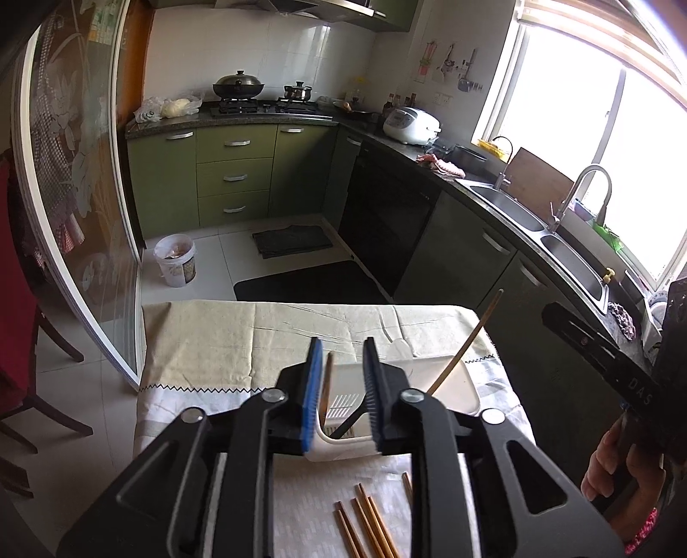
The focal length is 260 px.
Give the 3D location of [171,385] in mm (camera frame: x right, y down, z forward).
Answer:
(-228, 139, 281)

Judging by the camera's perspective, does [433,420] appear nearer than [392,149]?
Yes

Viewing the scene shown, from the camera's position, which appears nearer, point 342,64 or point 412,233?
point 412,233

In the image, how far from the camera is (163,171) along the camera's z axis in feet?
3.680

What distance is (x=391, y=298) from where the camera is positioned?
143.2 cm

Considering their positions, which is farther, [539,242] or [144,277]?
[144,277]

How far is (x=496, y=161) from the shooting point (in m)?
1.190

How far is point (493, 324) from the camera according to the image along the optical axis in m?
0.887

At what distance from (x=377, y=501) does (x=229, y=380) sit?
247 millimetres

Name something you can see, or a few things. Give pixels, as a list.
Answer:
- white utensil box [343, 395]

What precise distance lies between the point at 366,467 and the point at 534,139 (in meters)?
1.666

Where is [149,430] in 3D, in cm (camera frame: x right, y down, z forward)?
(-24.0, 18.6, 22.5)

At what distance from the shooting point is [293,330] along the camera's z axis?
0.400 meters

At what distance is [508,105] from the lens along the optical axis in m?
1.083

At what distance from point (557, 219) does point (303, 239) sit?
59.80 inches

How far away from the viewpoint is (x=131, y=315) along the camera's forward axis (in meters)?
0.933

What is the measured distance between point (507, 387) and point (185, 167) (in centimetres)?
163.7

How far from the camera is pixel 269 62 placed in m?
1.348
